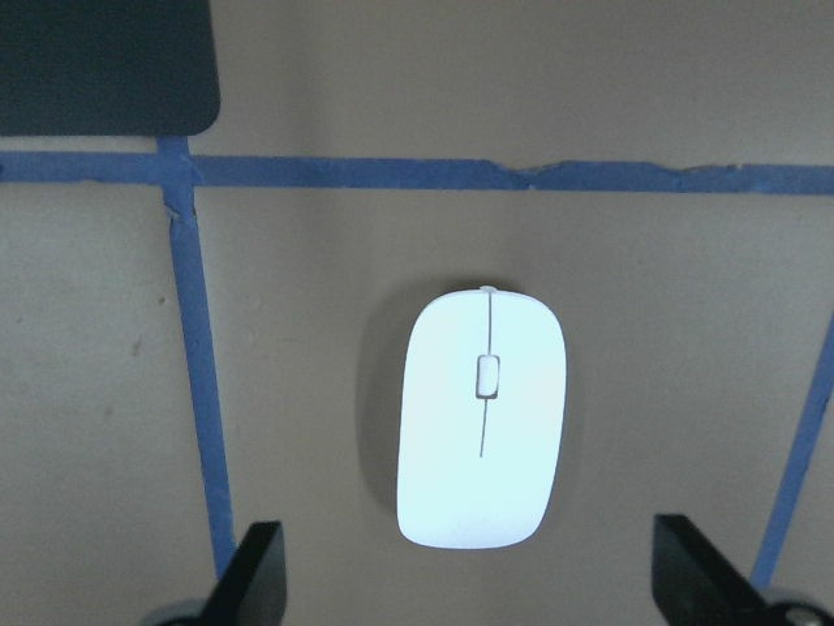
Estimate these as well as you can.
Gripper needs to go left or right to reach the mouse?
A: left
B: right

B: right

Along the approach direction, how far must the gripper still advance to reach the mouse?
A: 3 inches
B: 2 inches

B: 2 inches

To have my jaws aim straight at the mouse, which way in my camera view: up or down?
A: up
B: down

A: up

